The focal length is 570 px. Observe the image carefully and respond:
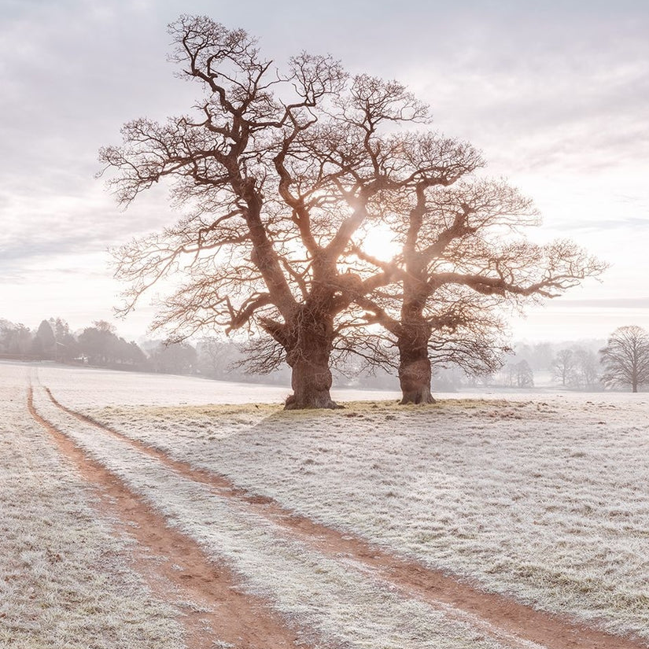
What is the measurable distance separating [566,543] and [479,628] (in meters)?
3.08

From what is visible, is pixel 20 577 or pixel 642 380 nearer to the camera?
pixel 20 577

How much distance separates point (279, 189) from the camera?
83.3ft

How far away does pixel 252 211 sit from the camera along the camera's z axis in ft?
82.8

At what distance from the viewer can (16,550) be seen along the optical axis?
893 centimetres

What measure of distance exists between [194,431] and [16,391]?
29522 millimetres

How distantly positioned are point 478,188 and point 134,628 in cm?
2488

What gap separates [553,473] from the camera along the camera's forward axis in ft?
44.0

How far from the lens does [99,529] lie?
1018cm

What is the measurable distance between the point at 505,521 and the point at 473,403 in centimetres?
1942

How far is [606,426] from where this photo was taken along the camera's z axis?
67.6 ft

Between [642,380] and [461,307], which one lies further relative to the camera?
[642,380]

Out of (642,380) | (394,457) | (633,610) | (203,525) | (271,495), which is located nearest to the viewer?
(633,610)

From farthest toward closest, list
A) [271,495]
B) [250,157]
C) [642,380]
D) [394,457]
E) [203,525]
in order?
[642,380], [250,157], [394,457], [271,495], [203,525]

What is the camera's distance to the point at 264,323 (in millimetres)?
26304

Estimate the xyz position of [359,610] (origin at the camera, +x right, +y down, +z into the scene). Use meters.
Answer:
(0.45, 3.64, 7.18)

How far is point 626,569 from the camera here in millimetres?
7952

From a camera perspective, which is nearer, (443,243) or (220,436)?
(220,436)

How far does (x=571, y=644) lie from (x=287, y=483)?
7951 millimetres

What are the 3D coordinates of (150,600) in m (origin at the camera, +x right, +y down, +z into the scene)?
(-2.25, 3.57, 7.32)

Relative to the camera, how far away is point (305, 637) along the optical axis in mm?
6525

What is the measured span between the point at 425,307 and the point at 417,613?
21168 mm

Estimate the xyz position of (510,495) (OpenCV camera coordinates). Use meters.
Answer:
(3.90, 3.56, 11.78)
